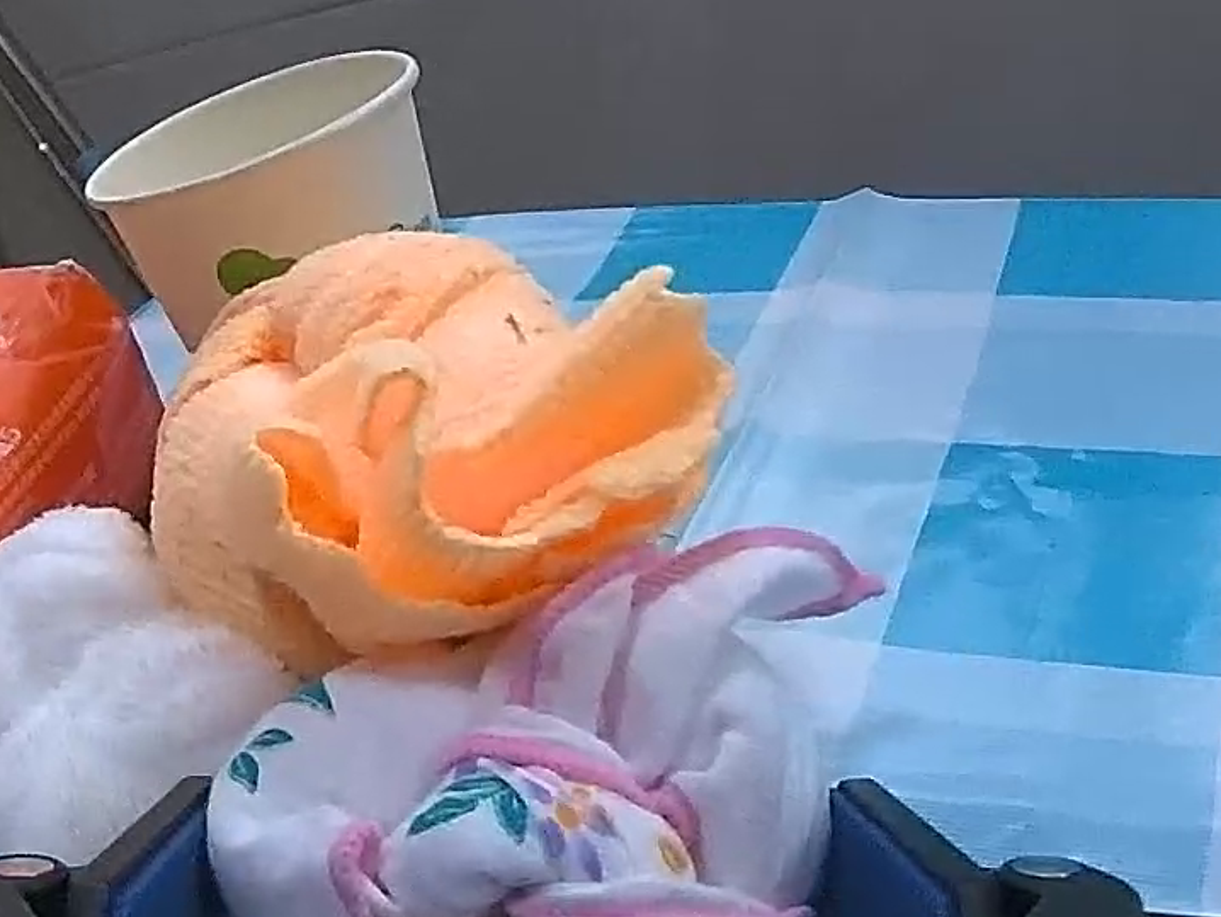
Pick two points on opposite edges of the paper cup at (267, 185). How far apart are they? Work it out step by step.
True size ≈ 6.2 cm
Opposite edges: (130, 256), (416, 110)
Size in pixels = √((416 − 130)² + (256 − 110)²) = 321 px
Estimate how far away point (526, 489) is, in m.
0.139
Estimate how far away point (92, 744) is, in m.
0.154
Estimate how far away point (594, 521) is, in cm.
13.1
